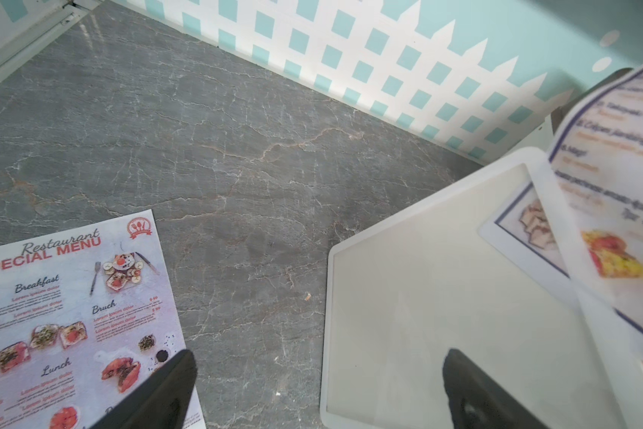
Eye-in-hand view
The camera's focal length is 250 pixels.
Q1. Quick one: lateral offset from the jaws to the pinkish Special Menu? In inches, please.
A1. Left 8.2 inches

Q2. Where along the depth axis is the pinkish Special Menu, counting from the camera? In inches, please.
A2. About 8.4 inches

